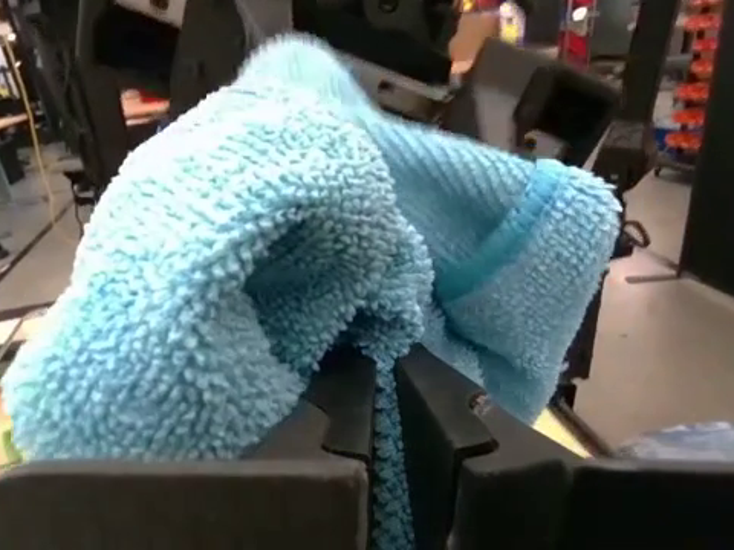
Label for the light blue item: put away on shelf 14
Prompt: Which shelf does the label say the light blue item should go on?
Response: Shelf 14

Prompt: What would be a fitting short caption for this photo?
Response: Robot gripper holding a blue towel

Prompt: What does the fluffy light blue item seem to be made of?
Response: Soft looped fabric

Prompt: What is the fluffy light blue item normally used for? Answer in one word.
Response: Drying

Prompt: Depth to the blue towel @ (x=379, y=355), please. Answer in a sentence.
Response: It's 9.2 cm away.

